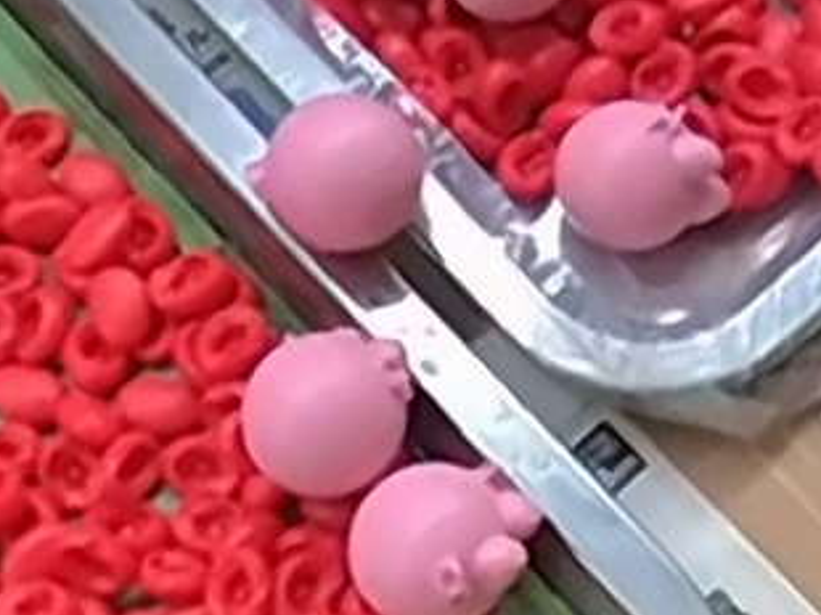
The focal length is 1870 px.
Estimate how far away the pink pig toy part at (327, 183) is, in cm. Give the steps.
Endpoints: (250, 173), (425, 173)
True size ≈ 3.3 cm
Size in pixels = 425 − 250 = 175 px
Distance = focal length × true size ÷ size in pixels = 1870 × 3.3 ÷ 175 = 35.3 cm
